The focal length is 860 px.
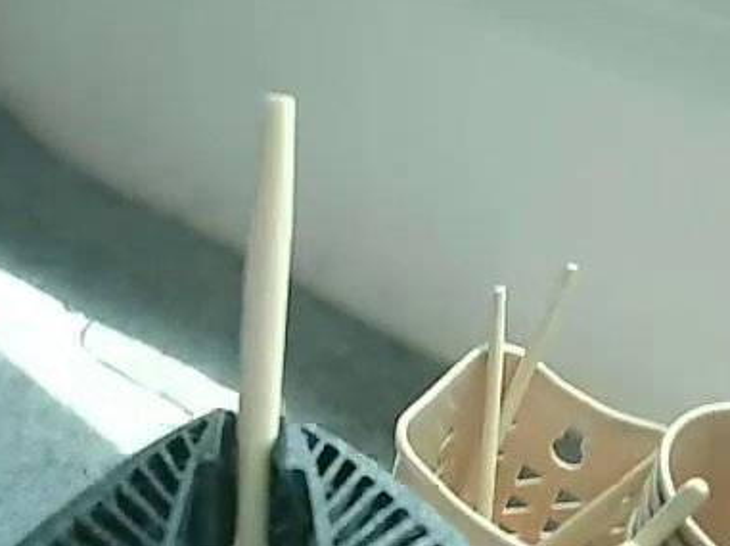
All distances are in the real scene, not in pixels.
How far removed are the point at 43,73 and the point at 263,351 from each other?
0.591m

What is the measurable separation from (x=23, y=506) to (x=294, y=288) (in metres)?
0.239

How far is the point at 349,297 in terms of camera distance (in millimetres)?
570

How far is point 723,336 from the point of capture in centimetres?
43.8

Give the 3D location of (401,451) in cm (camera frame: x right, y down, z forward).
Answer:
(1.1, 5.4, 26.2)

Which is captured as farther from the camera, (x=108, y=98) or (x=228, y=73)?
(x=108, y=98)

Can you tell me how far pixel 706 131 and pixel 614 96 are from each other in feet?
0.142

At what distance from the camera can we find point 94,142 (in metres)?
0.652

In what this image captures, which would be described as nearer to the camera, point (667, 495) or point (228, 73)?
point (667, 495)

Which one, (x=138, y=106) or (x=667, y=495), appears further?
(x=138, y=106)

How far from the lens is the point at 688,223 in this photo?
1.385 ft

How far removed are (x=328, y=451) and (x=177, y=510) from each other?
2.5cm

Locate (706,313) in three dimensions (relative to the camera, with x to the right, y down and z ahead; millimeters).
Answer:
(167, 20, 439)

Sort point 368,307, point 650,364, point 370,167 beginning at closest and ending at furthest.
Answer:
point 650,364 < point 370,167 < point 368,307

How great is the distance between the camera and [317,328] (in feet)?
1.825

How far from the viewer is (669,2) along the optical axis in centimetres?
36.3

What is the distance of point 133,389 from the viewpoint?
480 millimetres

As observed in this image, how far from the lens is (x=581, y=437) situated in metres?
0.316

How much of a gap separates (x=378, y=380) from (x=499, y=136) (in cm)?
16.5

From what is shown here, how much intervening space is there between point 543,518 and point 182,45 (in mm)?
377

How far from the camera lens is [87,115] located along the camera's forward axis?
0.643m

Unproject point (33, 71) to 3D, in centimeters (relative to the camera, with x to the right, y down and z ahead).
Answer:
(-25.8, -15.7, 65.8)

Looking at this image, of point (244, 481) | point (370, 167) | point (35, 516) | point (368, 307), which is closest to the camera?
point (244, 481)
